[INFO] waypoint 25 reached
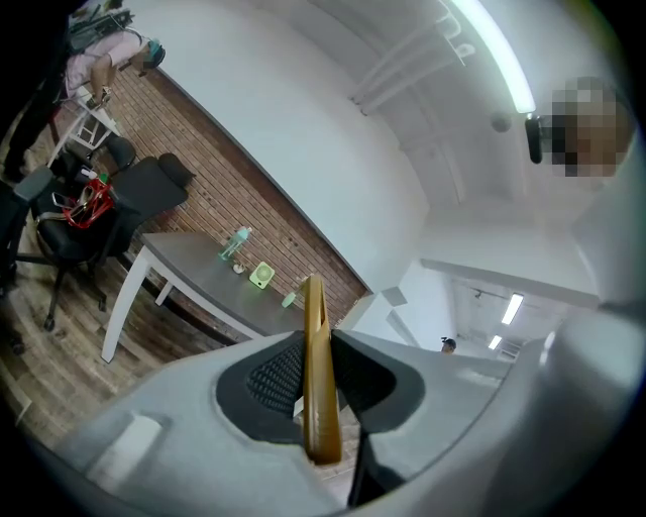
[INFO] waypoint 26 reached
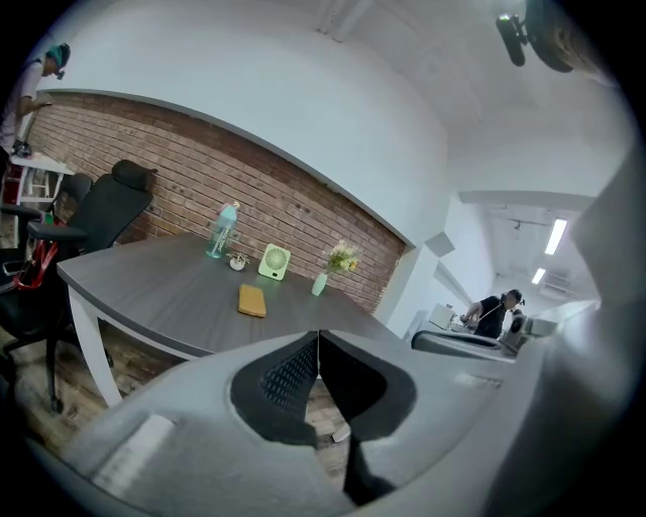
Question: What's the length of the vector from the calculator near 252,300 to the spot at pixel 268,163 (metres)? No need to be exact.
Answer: approx. 0.9 meters

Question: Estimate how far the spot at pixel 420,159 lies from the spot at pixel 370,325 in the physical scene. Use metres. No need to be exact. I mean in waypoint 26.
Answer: approx. 1.6 meters

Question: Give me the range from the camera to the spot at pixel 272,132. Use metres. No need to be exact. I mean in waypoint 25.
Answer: approx. 1.0 meters

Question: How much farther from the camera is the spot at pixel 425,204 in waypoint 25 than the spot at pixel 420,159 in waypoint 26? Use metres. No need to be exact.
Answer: 0.9 meters

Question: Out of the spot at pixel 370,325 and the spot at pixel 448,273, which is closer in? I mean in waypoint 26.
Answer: the spot at pixel 370,325

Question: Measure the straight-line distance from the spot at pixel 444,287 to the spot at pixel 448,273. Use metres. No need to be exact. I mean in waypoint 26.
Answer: approx. 0.4 meters

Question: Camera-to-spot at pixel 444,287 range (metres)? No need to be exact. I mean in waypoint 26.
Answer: approx. 2.0 meters

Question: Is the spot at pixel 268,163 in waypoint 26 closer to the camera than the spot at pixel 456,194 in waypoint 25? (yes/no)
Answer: yes

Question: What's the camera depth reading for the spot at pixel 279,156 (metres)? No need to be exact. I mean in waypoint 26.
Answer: approx. 0.9 meters

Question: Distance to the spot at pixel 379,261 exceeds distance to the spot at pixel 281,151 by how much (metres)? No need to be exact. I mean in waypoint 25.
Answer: approx. 0.6 meters

